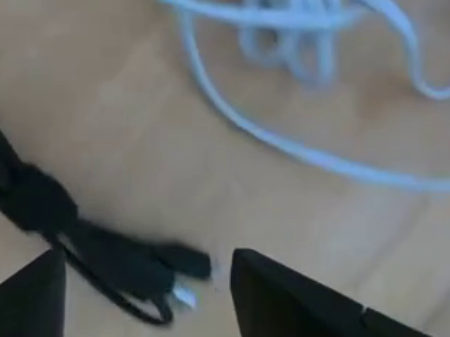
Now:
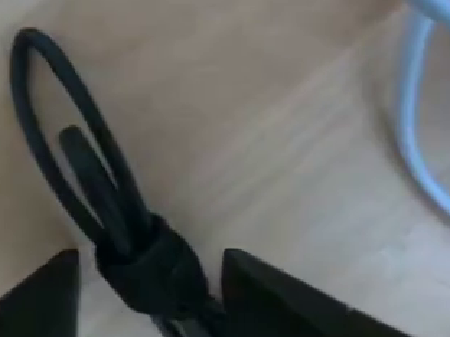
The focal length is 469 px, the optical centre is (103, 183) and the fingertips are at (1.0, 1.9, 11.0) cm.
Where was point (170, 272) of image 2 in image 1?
[48, 196]
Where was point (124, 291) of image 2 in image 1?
[15, 218]
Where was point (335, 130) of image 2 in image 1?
[158, 92]
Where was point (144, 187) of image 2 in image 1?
[19, 145]
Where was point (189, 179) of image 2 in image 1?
[62, 142]
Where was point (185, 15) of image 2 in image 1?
[28, 29]
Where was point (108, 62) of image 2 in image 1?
out of view
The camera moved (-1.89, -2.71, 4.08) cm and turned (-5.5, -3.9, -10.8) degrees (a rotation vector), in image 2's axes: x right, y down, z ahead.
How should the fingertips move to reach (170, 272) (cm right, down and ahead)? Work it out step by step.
Same point in image 1: (48, 196)
Lens distortion: small
With the camera's turn undone = (48, 196) rotated by (5.5, 3.9, 10.8) degrees = (83, 144)
Shift in y = 144 - 272 = -128 px
Pixels from centre = 144 - 183 = -39 px
Depth = (focal length × move down - pixels from centre × move ahead) / shift = (469 × (-2.71) - (-39) × 4.08) / (-128) = (-1270.99 - (-159.12)) / (-128) = -1111.87 / (-128) = 8.7 cm
Right of the camera = (x - centre x) × depth / focal length = (170 - 103) × 8.7 / 469 = 1.2 cm
Down from the camera = (y - centre y) × depth / focal length = (272 - 183) × 8.7 / 469 = 1.7 cm
From the fingertips = (right, down, depth) - fingertips = (1.2, 1.7, 8.7) - (1.0, 1.9, 11.0) = (0.2, -0.2, -2.3) cm
Between the fingers? maybe
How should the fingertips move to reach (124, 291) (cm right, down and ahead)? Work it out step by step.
Same point in image 1: (15, 218)
Lens distortion: small
With the camera's turn undone = (15, 218) rotated by (5.5, 3.9, 10.8) degrees = (47, 159)
Shift in y = 159 - 291 = -132 px
Pixels from centre = 159 - 183 = -24 px
Depth = (focal length × move down - pixels from centre × move ahead) / shift = (469 × (-2.71) - (-24) × 4.08) / (-132) = (-1270.99 - (-97.92)) / (-132) = -1173.07 / (-132) = 8.9 cm
Right of the camera = (x - centre x) × depth / focal length = (124 - 103) × 8.9 / 469 = 0.4 cm
Down from the camera = (y - centre y) × depth / focal length = (291 - 183) × 8.9 / 469 = 2.0 cm
From the fingertips = (right, down, depth) - fingertips = (0.4, 2.0, 8.9) - (1.0, 1.9, 11.0) = (-0.6, 0.1, -2.1) cm
Between the fingers? yes
